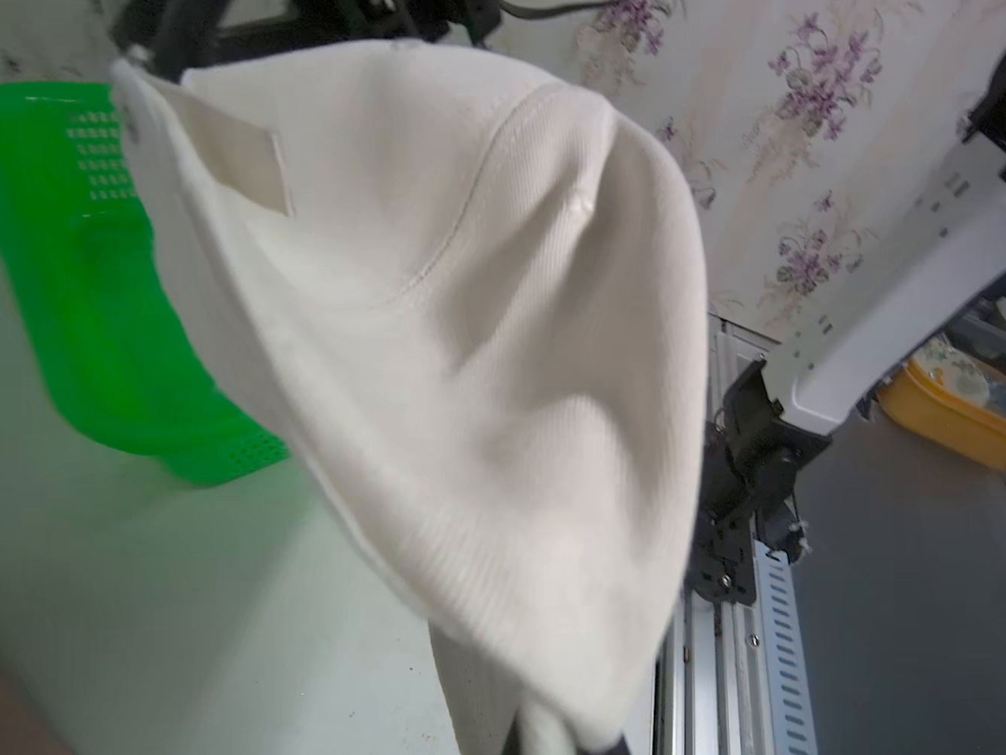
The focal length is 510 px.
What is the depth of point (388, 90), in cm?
15.0
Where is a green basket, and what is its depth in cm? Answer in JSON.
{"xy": [36, 134], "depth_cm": 41.1}
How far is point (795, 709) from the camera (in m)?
0.424
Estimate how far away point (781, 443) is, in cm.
40.3
